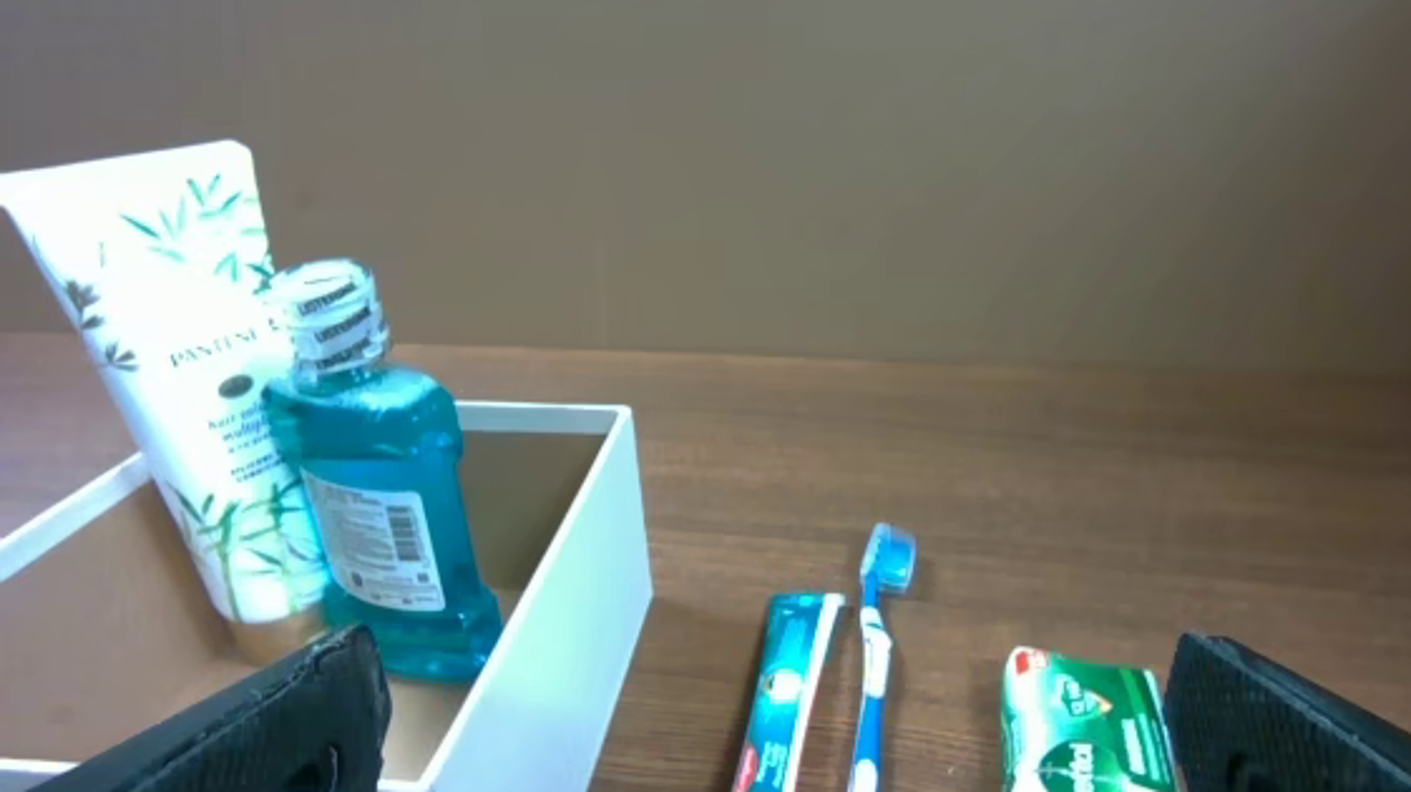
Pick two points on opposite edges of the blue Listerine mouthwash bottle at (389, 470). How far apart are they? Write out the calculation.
Real size ≈ 6.2 cm
Endpoints: (309, 494), (461, 450)
Apparent size = √((461 − 309)² + (494 − 450)²) = 158 px
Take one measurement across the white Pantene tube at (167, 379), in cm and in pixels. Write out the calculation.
Real size ≈ 17.4 cm
Endpoints: (121, 160), (215, 603)
Apparent size = √((215 − 121)² + (603 − 160)²) = 453 px
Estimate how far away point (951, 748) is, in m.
0.309
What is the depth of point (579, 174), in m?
0.592
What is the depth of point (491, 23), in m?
0.548
